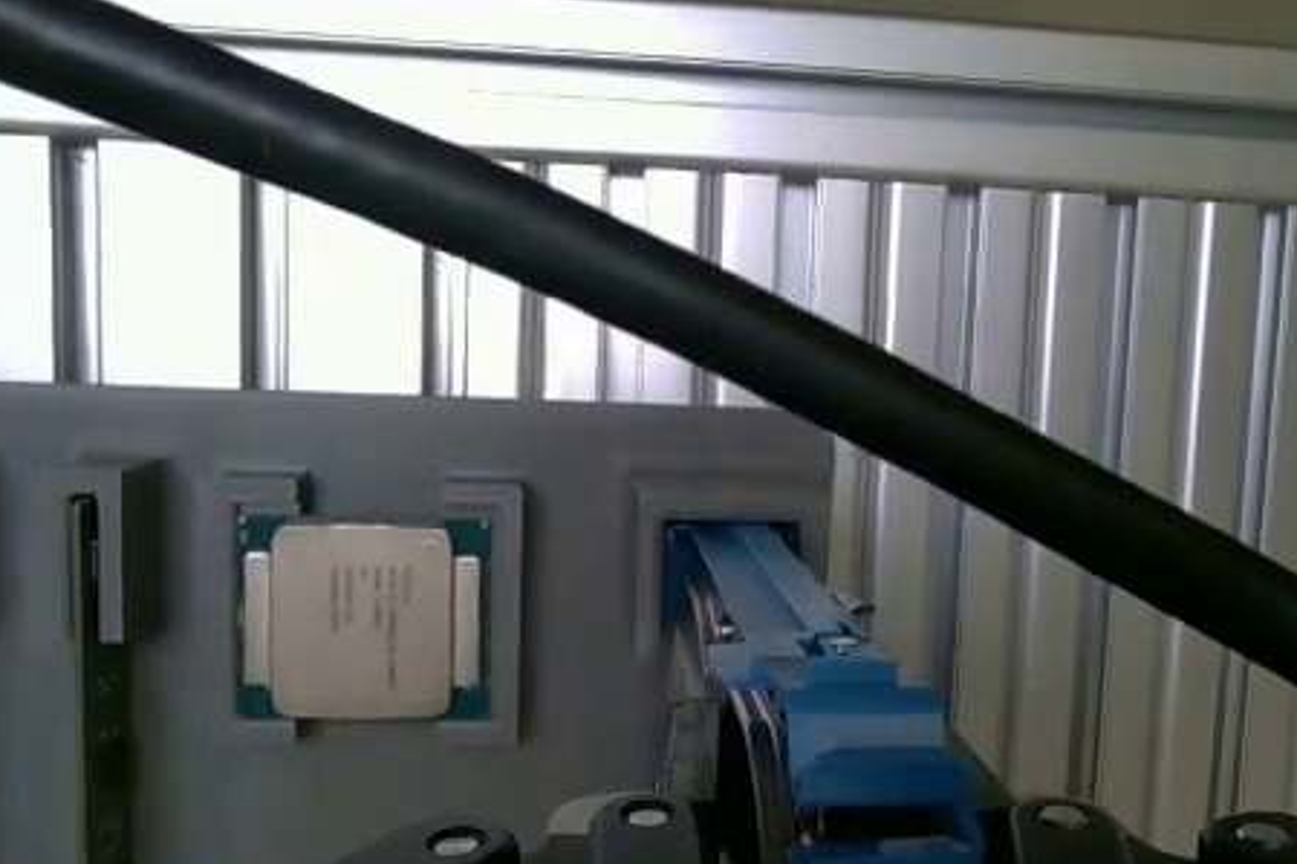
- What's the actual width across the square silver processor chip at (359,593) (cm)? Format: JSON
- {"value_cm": 3.8}
